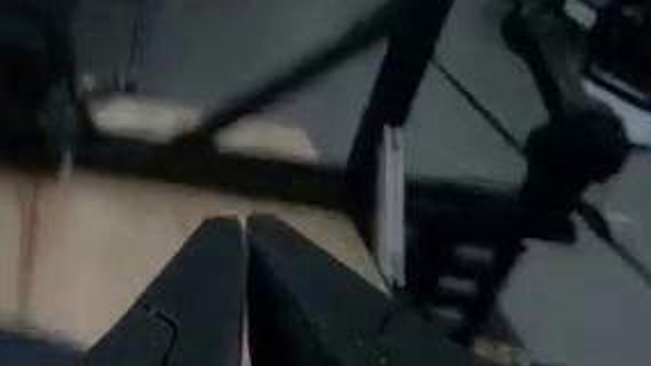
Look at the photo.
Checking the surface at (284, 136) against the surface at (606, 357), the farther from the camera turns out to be the surface at (606, 357).
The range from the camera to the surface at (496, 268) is 91 cm.
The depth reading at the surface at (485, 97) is 420 cm.
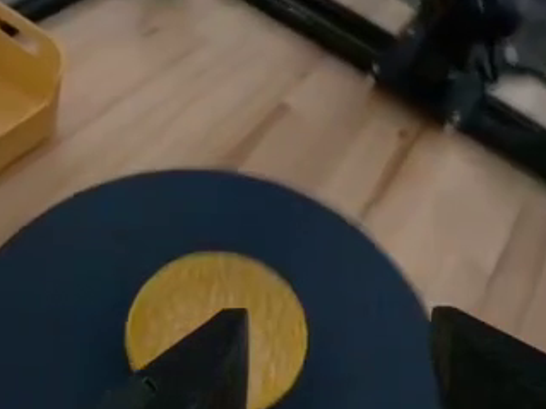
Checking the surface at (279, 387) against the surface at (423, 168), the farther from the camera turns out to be the surface at (423, 168).
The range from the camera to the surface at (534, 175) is 64 cm.
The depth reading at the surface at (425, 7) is 61 cm.
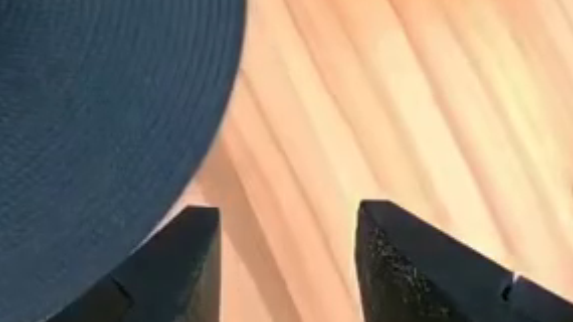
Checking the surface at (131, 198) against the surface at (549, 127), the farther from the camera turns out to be the surface at (549, 127).
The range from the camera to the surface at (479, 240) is 35 cm.
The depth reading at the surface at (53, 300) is 29 cm.
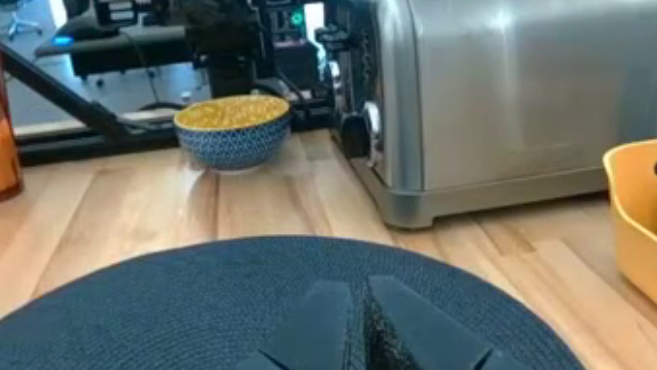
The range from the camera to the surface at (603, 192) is 53 cm.
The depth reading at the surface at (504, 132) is 48 cm.
